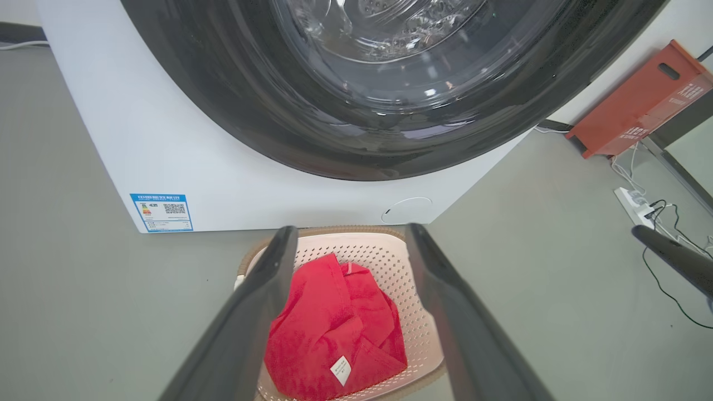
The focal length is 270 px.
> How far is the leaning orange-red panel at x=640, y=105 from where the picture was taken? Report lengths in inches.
35.6 inches
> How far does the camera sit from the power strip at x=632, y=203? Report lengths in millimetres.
954 millimetres
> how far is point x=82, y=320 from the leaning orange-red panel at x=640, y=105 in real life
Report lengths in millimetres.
1574 millimetres
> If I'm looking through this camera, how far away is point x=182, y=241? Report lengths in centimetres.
42.2 centimetres
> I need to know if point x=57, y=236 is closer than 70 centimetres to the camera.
yes
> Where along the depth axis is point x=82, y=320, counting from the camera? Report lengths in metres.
0.334 metres
